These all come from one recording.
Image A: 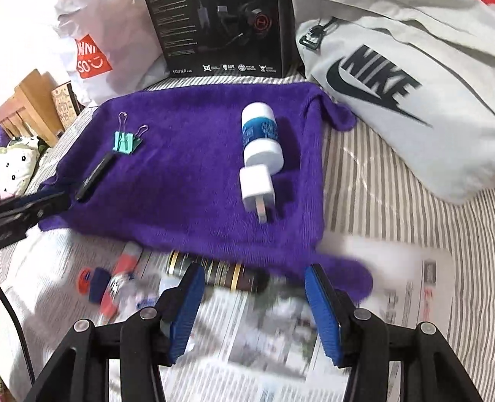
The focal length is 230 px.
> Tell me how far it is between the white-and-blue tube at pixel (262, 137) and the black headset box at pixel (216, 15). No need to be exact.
23 centimetres
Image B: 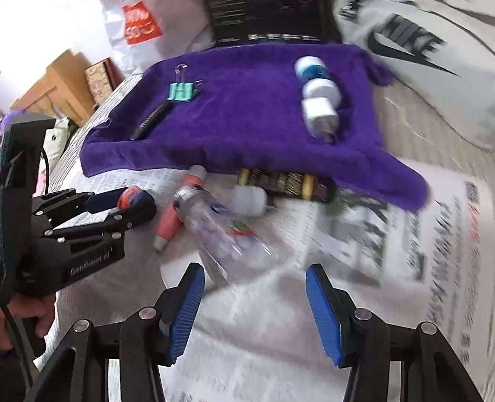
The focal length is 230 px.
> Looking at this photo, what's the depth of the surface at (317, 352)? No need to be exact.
12 centimetres
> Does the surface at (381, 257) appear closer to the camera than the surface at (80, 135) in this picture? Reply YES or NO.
YES
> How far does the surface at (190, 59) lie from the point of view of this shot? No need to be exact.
33 centimetres
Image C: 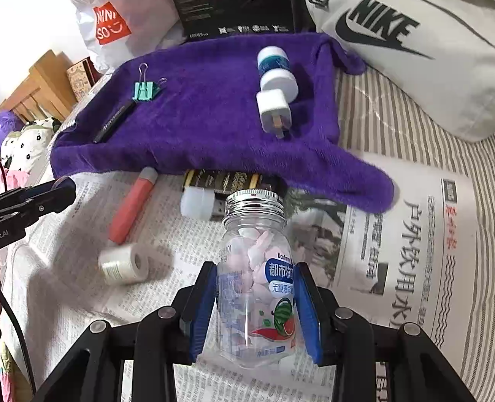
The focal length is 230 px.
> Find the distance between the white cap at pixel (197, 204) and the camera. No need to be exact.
17 centimetres
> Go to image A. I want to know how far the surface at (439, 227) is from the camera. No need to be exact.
17 centimetres
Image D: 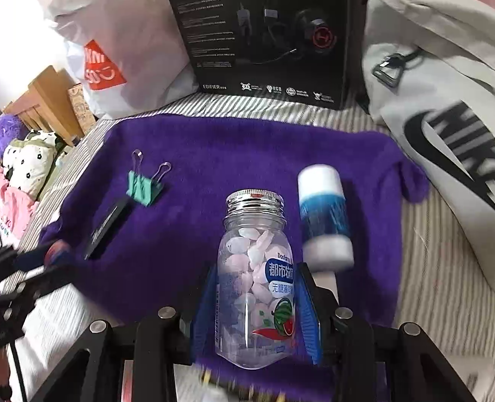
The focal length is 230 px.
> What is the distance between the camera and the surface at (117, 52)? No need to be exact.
21 centimetres
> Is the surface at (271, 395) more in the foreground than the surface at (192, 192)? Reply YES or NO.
YES
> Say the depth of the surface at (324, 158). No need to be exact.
21 centimetres
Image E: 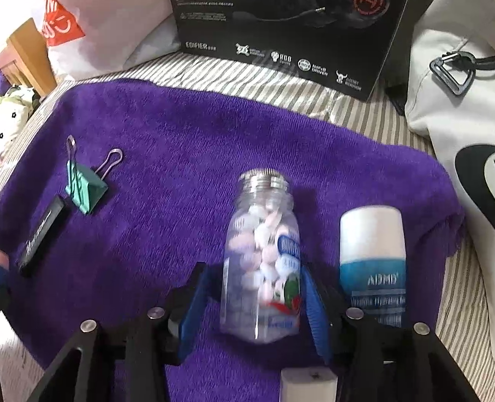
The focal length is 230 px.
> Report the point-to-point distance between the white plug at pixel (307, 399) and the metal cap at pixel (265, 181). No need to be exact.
11 centimetres
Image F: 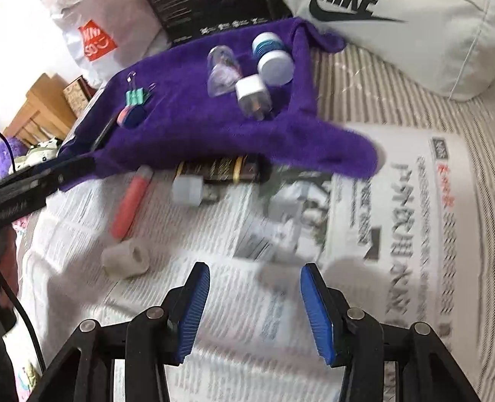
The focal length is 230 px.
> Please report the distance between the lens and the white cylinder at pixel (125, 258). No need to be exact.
15 centimetres
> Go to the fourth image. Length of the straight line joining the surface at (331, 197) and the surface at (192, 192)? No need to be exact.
13 centimetres
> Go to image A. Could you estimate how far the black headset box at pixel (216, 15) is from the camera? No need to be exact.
26 centimetres
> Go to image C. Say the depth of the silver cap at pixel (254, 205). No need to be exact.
11 centimetres
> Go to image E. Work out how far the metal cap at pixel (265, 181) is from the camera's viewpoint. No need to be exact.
11 centimetres
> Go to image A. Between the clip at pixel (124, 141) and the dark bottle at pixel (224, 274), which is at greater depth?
the clip
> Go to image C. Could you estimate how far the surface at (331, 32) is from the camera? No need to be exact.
25 centimetres
